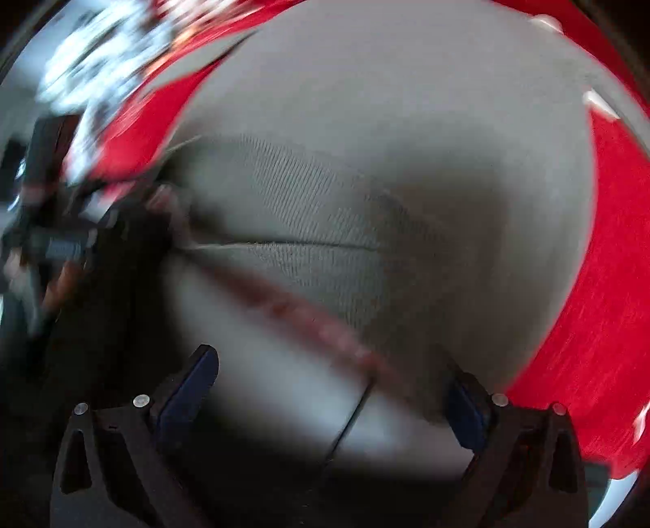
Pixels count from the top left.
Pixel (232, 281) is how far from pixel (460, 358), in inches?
Approx. 5.4 inches.

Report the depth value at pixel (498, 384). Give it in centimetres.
Approx. 9.9 centimetres.

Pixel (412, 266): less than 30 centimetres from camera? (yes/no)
Yes.

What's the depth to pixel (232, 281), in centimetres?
Approx. 14.9 centimetres.

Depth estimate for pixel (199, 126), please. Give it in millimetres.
Approx. 202 millimetres.

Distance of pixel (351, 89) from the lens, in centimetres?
Approx. 14.5 centimetres.

